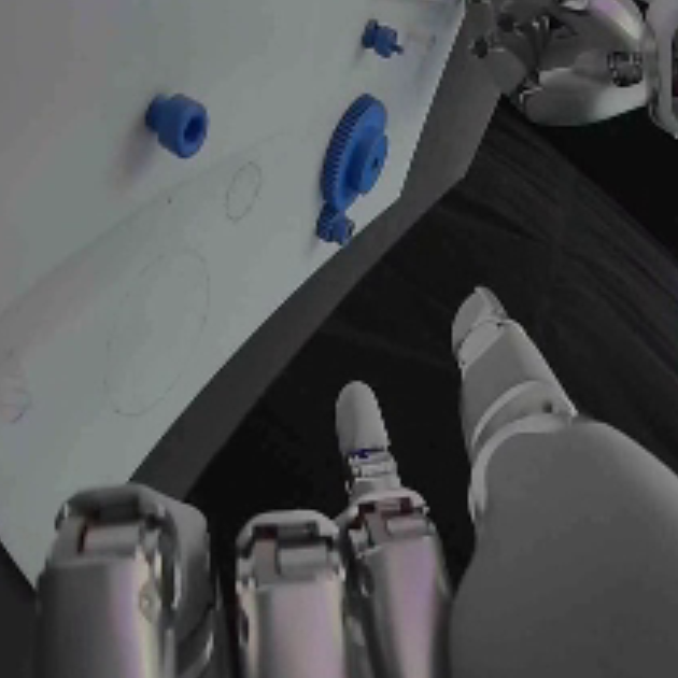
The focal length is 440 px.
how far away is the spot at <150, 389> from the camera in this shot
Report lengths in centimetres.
19.6 cm

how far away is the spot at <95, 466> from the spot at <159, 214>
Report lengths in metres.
0.085 m

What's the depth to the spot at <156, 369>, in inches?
7.7 in

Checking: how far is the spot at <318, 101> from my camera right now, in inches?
8.8 in

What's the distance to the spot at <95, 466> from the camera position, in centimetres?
17.4 cm

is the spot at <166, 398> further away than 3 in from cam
yes

